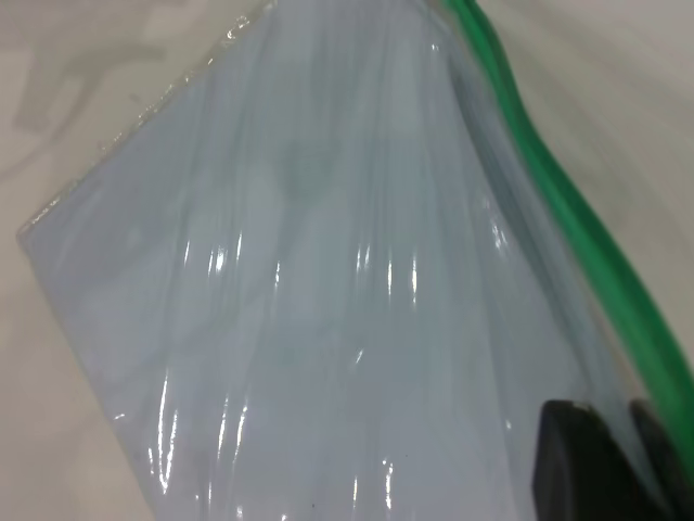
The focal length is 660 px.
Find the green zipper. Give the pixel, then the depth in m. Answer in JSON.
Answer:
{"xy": [586, 238], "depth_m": 0.240}

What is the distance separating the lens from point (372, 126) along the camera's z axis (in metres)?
0.28

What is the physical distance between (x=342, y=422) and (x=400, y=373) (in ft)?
0.10

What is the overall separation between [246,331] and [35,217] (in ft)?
0.46

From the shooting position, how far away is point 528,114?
260 mm

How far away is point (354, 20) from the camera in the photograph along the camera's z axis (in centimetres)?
30.1

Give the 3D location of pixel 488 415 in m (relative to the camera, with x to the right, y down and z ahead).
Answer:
(0.053, 0.054, 0.238)

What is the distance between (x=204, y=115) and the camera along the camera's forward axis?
318mm

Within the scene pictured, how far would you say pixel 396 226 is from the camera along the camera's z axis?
0.27 meters

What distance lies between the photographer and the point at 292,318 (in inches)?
10.95

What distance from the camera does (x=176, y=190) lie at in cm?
31.3

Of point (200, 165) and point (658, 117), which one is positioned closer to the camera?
point (658, 117)

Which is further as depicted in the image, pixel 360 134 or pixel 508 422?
pixel 360 134

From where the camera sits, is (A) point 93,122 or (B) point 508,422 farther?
(A) point 93,122

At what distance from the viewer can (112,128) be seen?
33.7cm

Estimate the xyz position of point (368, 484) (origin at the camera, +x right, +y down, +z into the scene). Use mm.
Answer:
(10, 81, 247)

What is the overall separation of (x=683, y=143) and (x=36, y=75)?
12.69 inches

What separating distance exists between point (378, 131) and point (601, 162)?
9.0cm
